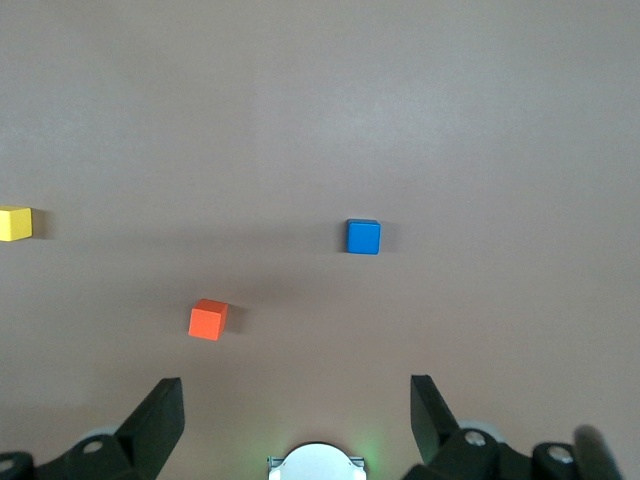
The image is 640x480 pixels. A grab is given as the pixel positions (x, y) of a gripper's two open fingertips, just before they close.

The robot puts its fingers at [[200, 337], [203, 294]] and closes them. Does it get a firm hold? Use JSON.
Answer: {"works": true}

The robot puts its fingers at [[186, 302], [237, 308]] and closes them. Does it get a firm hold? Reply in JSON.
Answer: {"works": true}

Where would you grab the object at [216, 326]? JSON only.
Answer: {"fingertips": [[190, 313], [231, 321]]}

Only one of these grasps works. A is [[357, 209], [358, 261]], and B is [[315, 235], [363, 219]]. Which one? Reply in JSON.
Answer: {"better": "A", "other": "finger_hits_object"}

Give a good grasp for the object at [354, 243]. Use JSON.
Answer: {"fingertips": [[340, 235], [383, 236]]}

